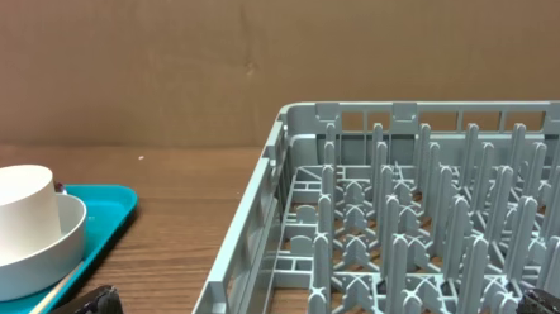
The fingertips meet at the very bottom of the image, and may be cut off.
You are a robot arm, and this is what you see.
the cup at pixel <1, 203> left-right relation to gripper:
Left
the dish rack at pixel <547, 205> left-right relation to gripper:
Right
forward distance from fingertips along the gripper's pointing direction to the dish rack at pixel <547, 205>:
27.1 cm
the cup at pixel <1, 203> distance along gripper axis:
21.0 cm
